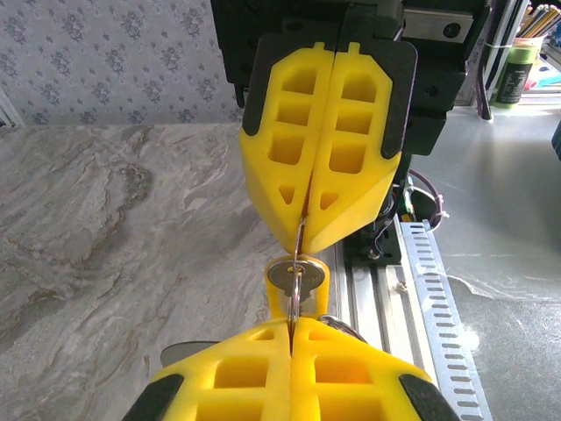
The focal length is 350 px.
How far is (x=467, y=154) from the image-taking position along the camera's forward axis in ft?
1.867

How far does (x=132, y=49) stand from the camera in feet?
2.194

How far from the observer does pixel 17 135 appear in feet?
2.242

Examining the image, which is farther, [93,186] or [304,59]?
[93,186]

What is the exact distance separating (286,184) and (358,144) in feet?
0.083

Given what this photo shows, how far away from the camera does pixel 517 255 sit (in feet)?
1.377

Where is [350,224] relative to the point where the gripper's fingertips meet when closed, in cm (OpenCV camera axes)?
(2.0, -3.1, 1.7)

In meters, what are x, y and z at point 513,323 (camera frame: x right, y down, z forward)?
(0.242, 0.119, 0.360)

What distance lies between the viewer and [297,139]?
10.8 centimetres

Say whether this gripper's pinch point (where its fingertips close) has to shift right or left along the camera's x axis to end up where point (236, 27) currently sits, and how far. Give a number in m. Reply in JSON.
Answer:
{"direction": "left", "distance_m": 0.020}

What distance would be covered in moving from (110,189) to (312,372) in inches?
22.26

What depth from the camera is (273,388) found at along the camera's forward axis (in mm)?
60

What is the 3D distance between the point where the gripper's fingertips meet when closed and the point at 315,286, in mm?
23

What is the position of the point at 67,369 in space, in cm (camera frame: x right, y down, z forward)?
(-22.2, 16.2, 34.8)

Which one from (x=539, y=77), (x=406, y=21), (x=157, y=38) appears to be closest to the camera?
(x=406, y=21)

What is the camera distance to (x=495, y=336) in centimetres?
35.2

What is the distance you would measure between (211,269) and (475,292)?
1.022ft

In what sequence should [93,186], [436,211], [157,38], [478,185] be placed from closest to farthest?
1. [436,211]
2. [478,185]
3. [93,186]
4. [157,38]

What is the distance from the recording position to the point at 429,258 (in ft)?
1.402

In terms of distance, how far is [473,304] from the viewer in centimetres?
37.9

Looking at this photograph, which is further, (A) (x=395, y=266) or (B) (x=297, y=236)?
(A) (x=395, y=266)

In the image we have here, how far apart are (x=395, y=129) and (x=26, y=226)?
0.570 meters

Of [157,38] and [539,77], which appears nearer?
[157,38]

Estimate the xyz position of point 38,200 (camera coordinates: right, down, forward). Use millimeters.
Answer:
(-390, -17, 538)

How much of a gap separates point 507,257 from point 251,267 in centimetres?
31.6

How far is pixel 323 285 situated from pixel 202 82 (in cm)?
68.5

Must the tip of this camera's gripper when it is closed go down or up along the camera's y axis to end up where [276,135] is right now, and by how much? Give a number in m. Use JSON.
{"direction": "up", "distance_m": 0.059}
